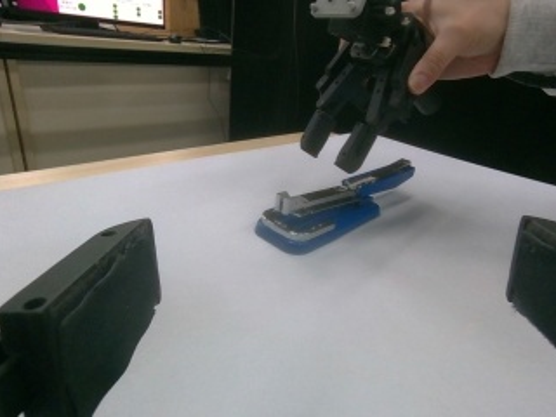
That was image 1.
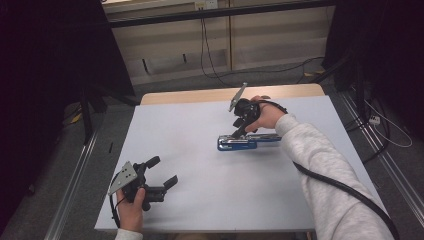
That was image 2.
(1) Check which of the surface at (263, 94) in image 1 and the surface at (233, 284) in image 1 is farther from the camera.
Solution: surface at (263, 94) in image 1
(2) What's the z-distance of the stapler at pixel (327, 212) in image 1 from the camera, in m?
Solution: 0.341
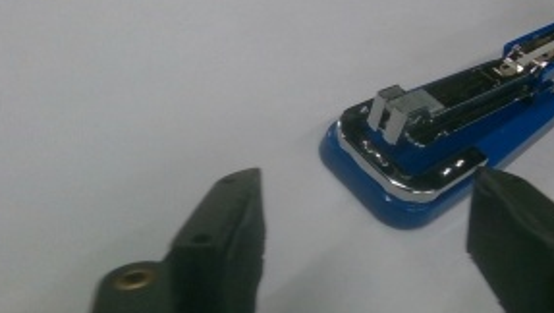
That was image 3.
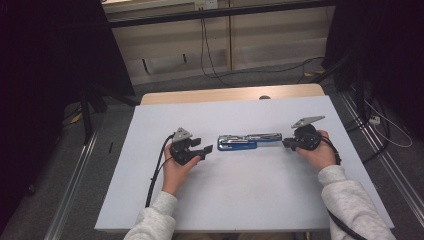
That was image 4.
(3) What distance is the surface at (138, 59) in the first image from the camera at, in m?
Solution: 1.347
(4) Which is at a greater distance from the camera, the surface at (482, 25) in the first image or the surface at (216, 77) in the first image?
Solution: surface at (216, 77) in the first image
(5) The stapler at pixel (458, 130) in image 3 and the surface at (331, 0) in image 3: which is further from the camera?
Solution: surface at (331, 0) in image 3
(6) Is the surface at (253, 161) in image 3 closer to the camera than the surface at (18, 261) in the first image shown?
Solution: yes
